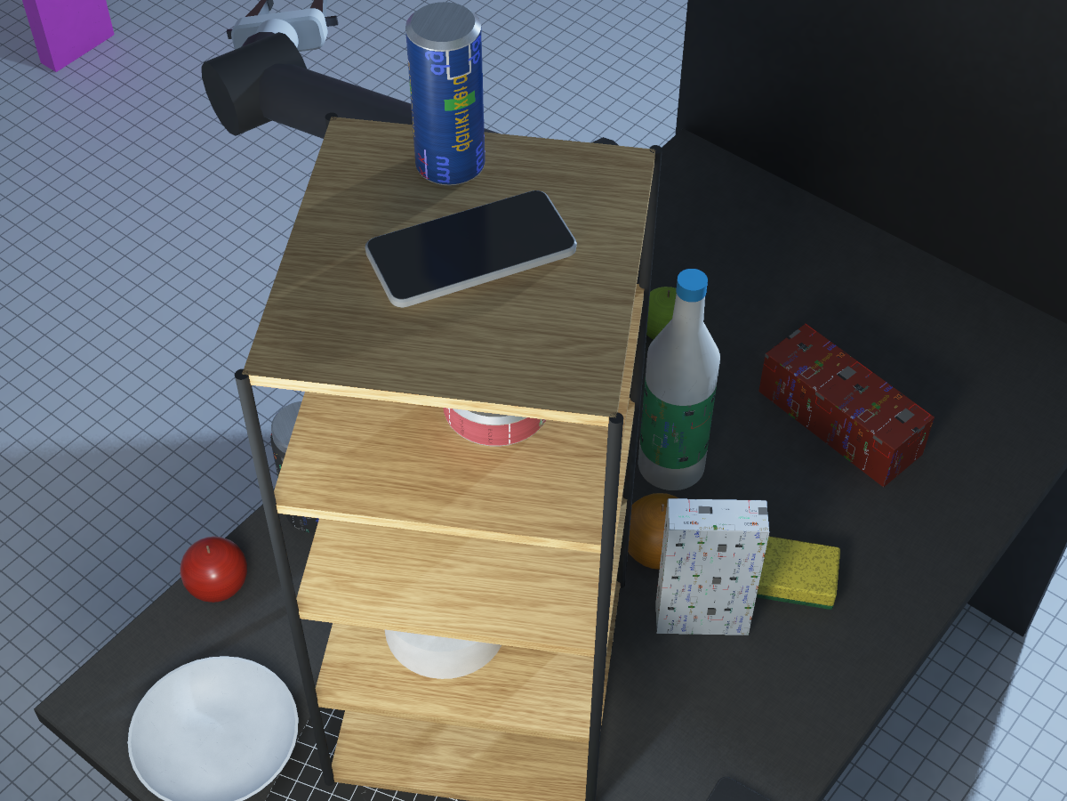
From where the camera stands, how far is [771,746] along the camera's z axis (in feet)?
5.180

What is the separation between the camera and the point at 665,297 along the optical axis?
6.169 feet

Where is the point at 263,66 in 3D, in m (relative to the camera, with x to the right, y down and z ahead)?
(-0.284, -0.351, 1.666)

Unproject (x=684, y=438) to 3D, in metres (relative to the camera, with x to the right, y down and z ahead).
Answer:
(0.162, 0.041, 1.706)

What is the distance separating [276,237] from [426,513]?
5.937 feet

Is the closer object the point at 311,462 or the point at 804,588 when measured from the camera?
the point at 311,462

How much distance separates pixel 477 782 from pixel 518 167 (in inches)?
25.29

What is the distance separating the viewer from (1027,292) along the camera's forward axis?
1.949 m

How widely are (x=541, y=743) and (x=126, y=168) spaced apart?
1.836 metres

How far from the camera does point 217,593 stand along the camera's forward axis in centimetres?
164.7

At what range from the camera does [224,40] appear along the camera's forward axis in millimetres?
3280

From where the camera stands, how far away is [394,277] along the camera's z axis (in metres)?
1.126

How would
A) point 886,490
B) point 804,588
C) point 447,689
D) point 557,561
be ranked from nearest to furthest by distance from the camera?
point 557,561 → point 447,689 → point 804,588 → point 886,490

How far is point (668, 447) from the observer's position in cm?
172.0

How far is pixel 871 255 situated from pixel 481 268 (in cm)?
100.1

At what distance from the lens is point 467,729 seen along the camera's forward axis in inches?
62.14

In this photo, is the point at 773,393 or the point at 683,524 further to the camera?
the point at 773,393

